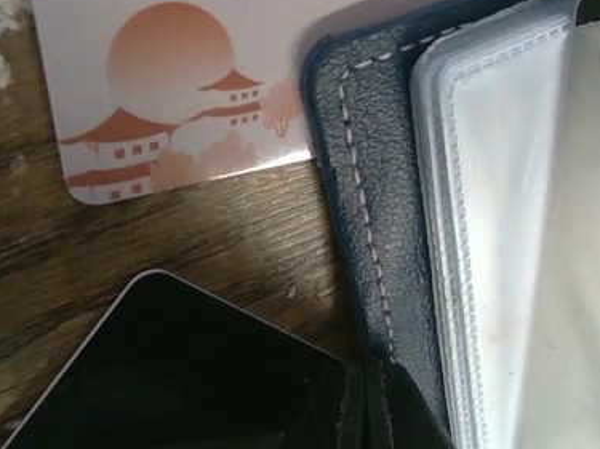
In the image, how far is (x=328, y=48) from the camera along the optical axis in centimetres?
6.9

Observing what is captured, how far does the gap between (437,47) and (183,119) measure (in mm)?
30

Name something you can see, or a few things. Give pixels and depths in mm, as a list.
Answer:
- black card [148,424]: 82 mm

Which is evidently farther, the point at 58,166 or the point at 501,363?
the point at 501,363

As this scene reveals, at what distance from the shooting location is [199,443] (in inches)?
3.41

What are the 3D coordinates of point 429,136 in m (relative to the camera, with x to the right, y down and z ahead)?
(0.016, -0.011, 0.075)

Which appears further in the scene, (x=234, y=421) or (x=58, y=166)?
(x=234, y=421)

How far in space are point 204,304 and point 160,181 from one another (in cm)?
1.8

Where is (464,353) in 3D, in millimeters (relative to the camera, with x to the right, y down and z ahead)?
(25, 19, 93)

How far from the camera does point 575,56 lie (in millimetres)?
75

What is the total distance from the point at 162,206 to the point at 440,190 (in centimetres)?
3.4

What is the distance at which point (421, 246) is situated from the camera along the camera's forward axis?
0.281ft

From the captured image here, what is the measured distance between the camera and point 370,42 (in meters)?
0.07

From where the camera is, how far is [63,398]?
0.08 meters

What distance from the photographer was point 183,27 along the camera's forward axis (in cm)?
6.3

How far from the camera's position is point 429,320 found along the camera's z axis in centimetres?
9.2
